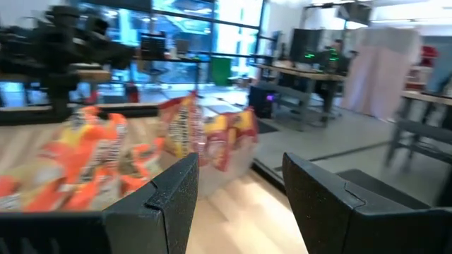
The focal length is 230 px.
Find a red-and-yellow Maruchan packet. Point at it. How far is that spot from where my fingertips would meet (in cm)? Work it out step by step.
Where the fingertips would meet: pixel (247, 166), depth ≈ 10.9 cm
Red-and-yellow Maruchan packet: pixel (217, 124), depth ≈ 40.5 cm
Forward = object depth − fingertip depth = 40.5 − 10.9 = 29.6 cm
Right of the fingertips ≈ -2.4 cm
Down from the fingertips ≈ -2.3 cm
Total distance = √(forward² + right² + down²) = √(29.6² + (-2.4)² + (-2.3)²) = 29.8 cm
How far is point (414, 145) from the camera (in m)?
2.554
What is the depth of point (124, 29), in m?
4.146
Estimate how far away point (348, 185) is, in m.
0.074
